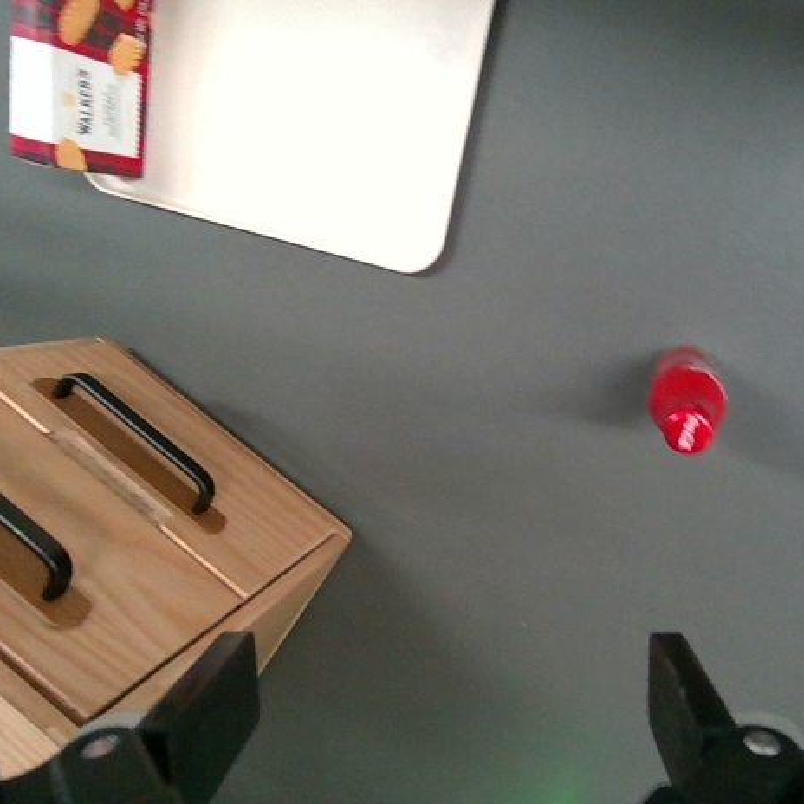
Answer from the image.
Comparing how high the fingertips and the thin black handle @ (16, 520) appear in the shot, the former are lower.
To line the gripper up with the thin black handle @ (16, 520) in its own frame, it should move 11.4 inches left and 1.8 inches down.
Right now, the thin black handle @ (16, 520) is 15.3 inches from the gripper tips.
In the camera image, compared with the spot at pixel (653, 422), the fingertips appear lower.
